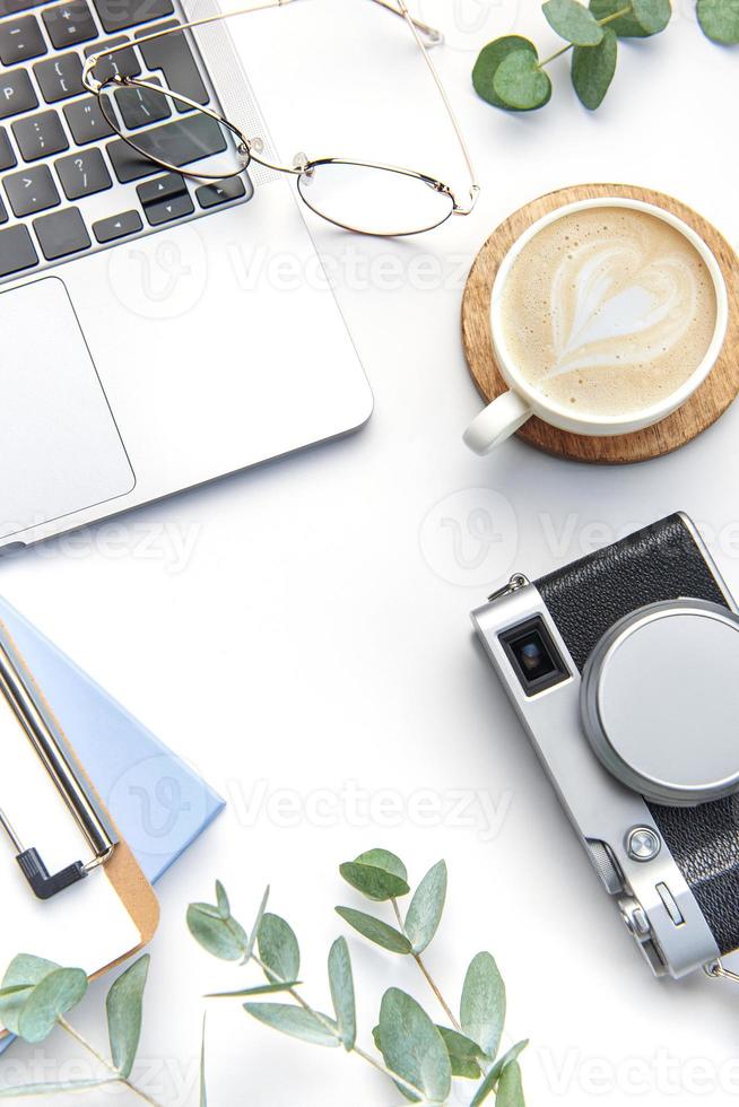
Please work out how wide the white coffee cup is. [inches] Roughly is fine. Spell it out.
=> three inches
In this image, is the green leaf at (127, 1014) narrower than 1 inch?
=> yes
